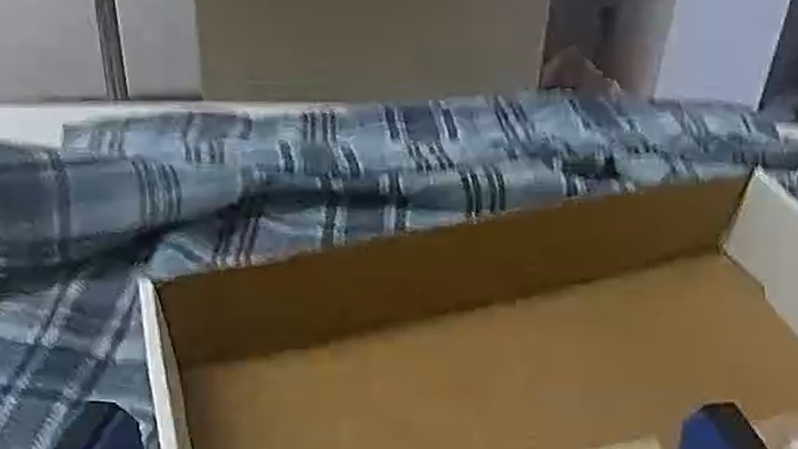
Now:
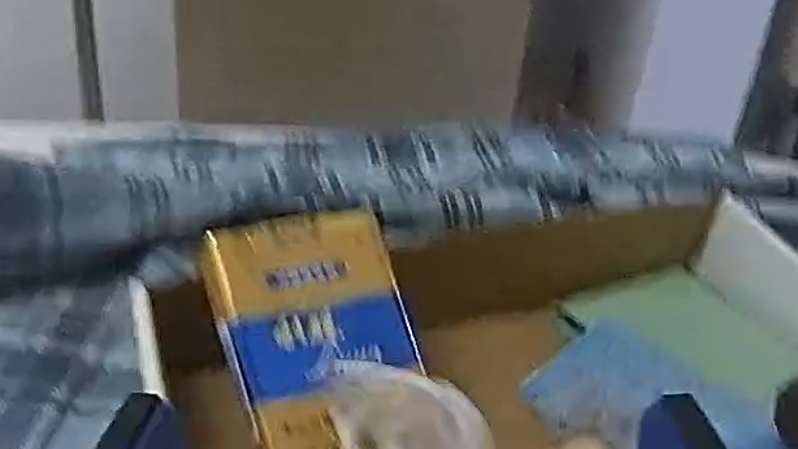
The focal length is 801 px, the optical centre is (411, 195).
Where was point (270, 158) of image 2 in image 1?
[286, 136]
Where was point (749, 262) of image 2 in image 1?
[782, 240]
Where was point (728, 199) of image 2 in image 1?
[759, 174]
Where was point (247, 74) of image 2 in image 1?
[269, 38]
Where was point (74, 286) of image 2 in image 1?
[86, 278]
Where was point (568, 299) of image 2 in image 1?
[596, 284]
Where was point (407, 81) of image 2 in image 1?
[431, 41]
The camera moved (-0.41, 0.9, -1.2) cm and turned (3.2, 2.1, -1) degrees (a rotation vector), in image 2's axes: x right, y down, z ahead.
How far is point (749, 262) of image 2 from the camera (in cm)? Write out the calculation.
Same point in image 1: (782, 240)
Lens distortion: too large to triangulate
Depth ≈ 30.8 cm
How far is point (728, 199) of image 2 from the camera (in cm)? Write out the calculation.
Same point in image 1: (759, 174)
Lens distortion: too large to triangulate
Depth ≈ 31.7 cm
